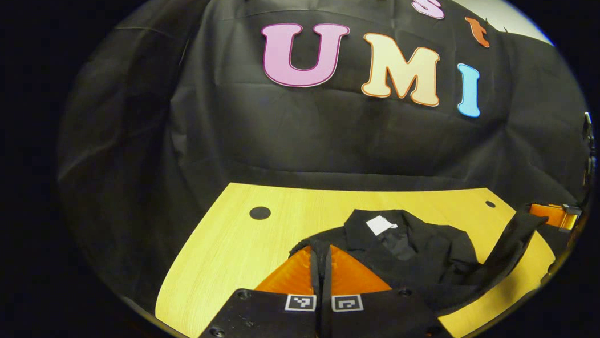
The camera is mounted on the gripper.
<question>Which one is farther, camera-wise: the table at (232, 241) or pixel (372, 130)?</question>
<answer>Pixel (372, 130).</answer>
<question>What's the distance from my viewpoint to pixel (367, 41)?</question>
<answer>42.8cm.</answer>
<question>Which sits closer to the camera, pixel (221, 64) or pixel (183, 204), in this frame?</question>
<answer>Pixel (221, 64).</answer>
